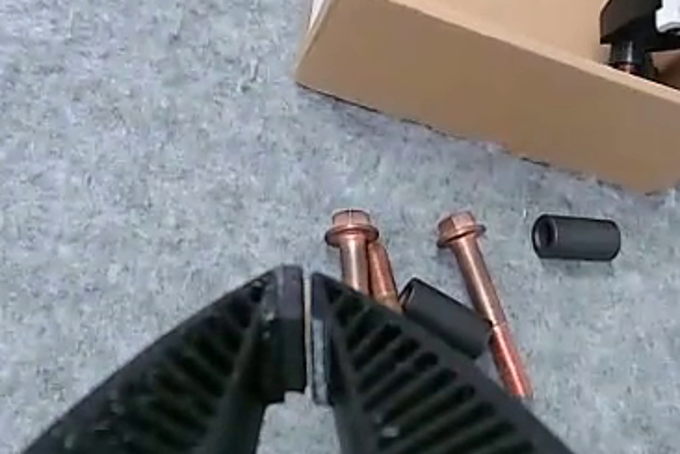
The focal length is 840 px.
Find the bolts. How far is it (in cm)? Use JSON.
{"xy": [483, 298], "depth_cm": 32.2}
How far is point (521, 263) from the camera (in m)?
0.352
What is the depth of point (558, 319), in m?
0.342
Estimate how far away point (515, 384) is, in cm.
31.1
